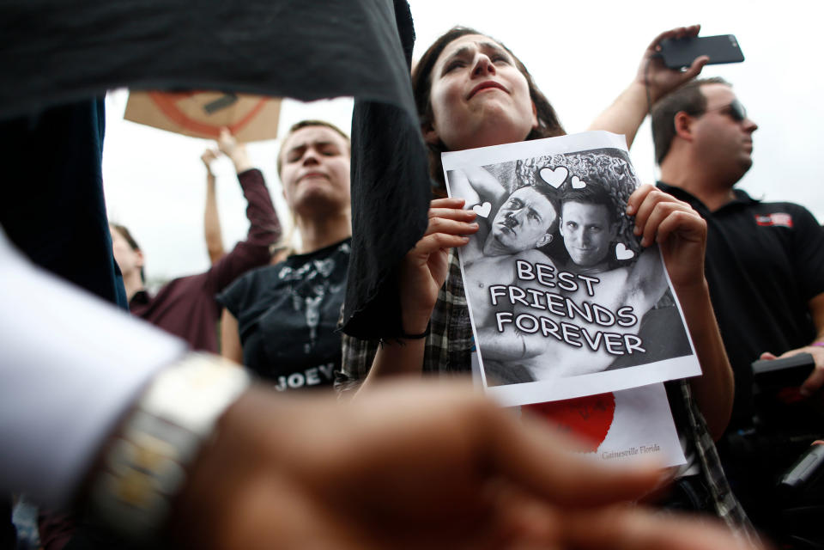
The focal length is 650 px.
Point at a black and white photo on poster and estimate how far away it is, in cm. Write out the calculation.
Position in the image: (563, 273)
Edge pixels: (511, 144), (609, 389)
Size in pixels = √((609 − 511)² + (389 − 144)²) = 264 px
True size ≈ 28.6 cm
Distance from the camera = focal length × true size ÷ size in pixels = 650 × 28.6 ÷ 264 = 70.4 cm
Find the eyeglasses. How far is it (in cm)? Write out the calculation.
Position in the image: (732, 111)
Edge pixels: (704, 111), (746, 113)
Size in pixels = √((746 − 704)² + (113 − 111)²) = 42 px
True size ≈ 10.1 cm
Distance from the camera = focal length × true size ÷ size in pixels = 650 × 10.1 ÷ 42 = 156.3 cm
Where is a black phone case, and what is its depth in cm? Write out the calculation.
Position in the image: (699, 48)
Edge pixels: (658, 52), (740, 48)
Size in pixels = √((740 − 658)² + (52 − 48)²) = 82 px
True size ≈ 11.7 cm
Distance from the camera = focal length × true size ÷ size in pixels = 650 × 11.7 ÷ 82 = 92.7 cm
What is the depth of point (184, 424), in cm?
33.0
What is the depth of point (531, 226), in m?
0.728
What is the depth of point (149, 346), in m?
0.342
